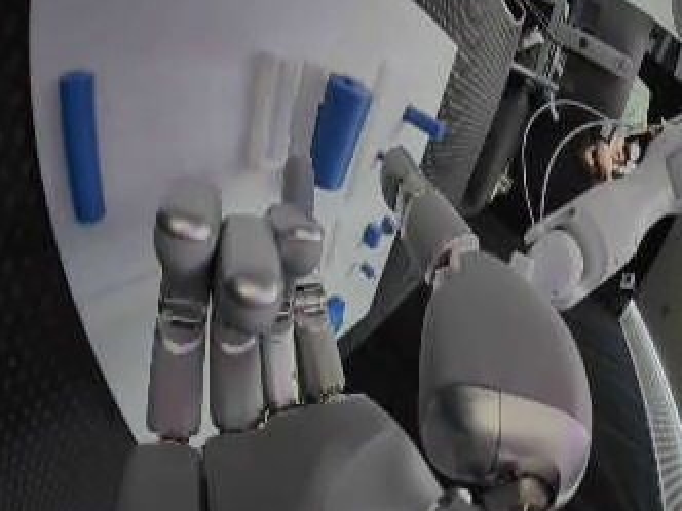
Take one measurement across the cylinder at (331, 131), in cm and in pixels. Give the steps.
Actual size ≈ 2.8 cm
Edges: (315, 126), (358, 140)
Size in pixels = √((358 − 315)² + (140 − 126)²) = 45 px
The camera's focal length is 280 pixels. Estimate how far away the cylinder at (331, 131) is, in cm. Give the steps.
Distance from the camera = focal length × actual size ÷ size in pixels = 280 × 2.8 ÷ 45 = 17.4 cm
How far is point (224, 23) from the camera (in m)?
0.11
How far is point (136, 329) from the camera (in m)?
0.14
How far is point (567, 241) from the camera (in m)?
0.29
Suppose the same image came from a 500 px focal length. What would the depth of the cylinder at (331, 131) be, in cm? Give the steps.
Distance from the camera = focal length × actual size ÷ size in pixels = 500 × 2.8 ÷ 45 = 31.1 cm
